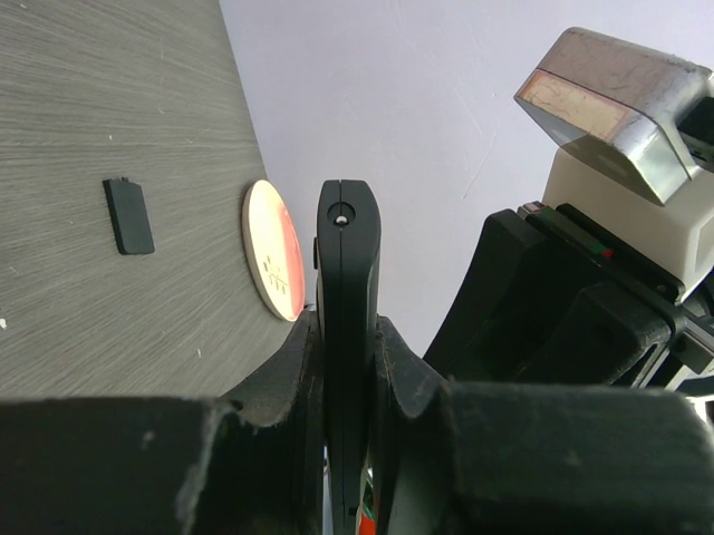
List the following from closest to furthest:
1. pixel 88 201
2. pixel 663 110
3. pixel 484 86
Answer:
pixel 663 110 → pixel 88 201 → pixel 484 86

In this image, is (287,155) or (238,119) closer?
(238,119)

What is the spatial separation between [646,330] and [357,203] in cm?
8.7

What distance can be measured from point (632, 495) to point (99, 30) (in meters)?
0.441

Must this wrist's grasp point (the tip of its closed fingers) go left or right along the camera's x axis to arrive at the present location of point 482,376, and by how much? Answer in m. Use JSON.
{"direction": "right", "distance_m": 0.054}

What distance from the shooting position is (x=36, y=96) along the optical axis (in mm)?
270

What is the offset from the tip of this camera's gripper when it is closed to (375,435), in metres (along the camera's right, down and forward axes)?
(0.007, 0.017, -0.057)

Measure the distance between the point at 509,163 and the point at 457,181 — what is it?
0.087m

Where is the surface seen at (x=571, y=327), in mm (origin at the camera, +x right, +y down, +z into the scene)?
(64, 17, 131)

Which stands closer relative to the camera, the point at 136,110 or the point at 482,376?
the point at 482,376

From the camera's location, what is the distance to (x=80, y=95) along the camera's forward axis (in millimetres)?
309

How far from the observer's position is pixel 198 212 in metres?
0.447

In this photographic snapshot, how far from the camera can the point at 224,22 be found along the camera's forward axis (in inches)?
25.78

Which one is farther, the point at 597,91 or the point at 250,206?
the point at 250,206

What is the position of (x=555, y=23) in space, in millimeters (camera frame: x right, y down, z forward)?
(296, -370, 652)

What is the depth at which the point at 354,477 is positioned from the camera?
11.3 centimetres

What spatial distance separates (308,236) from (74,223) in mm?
495

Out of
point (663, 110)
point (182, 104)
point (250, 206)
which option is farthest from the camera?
point (250, 206)

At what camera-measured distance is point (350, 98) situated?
2.289 feet

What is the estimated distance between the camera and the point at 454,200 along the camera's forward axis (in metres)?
0.733

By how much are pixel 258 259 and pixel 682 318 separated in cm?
48.5

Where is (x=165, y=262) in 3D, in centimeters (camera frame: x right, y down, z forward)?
(-16.4, -0.6, 37.2)

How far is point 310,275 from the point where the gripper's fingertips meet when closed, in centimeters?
64.8

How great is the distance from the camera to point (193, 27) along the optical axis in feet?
1.748

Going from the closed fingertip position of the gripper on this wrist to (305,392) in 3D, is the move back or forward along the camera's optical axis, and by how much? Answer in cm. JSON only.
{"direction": "back", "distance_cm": 6.9}

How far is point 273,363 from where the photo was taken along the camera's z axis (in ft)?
0.318

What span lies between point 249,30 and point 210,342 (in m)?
0.515
